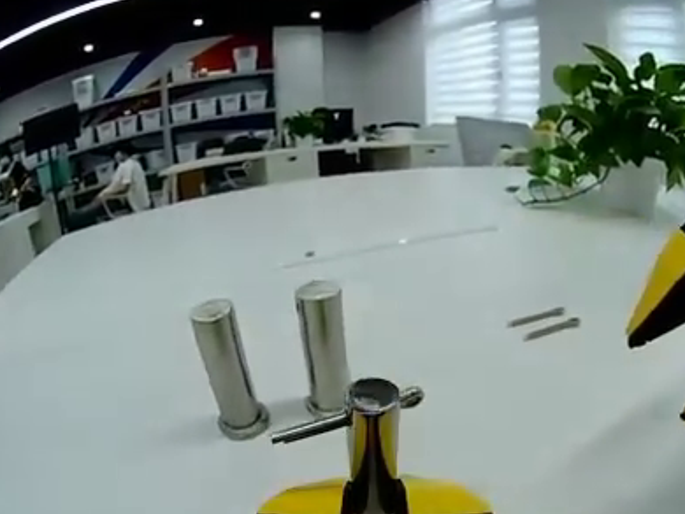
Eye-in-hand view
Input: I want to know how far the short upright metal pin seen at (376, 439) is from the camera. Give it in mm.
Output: About 84 mm.
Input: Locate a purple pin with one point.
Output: No purple pin in view, so I can't say.
